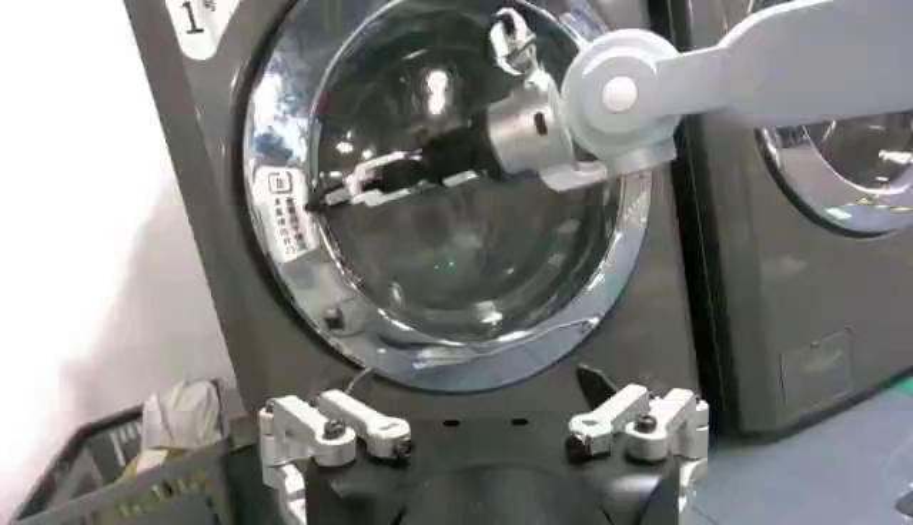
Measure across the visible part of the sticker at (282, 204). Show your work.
Real span ≈ 10.3 cm
Opposite edges: (274, 167), (295, 258)
Apparent span = √((295 - 274)² + (258 - 167)²) = 93 px
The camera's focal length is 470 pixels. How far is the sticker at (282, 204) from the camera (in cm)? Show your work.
Distance = focal length × real span / apparent span = 470 × 10.3 / 93 = 52.1 cm
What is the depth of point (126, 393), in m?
1.219
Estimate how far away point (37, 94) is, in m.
1.132
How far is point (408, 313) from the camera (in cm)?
61.7
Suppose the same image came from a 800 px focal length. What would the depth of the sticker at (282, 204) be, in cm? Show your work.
Distance = focal length × real span / apparent span = 800 × 10.3 / 93 = 88.6 cm
